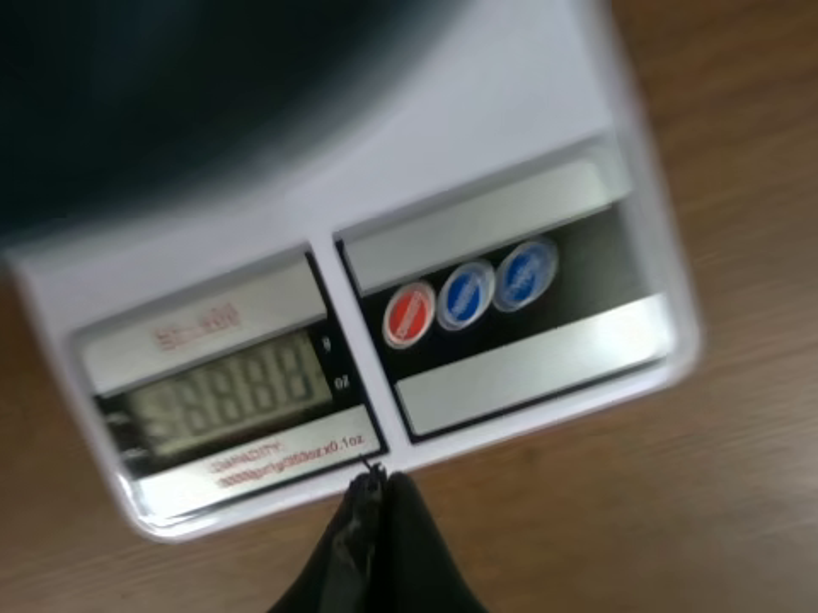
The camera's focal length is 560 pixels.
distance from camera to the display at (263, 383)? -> 13.8 cm
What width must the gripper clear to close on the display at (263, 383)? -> 2.0 cm
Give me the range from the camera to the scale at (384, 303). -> 13.3 cm
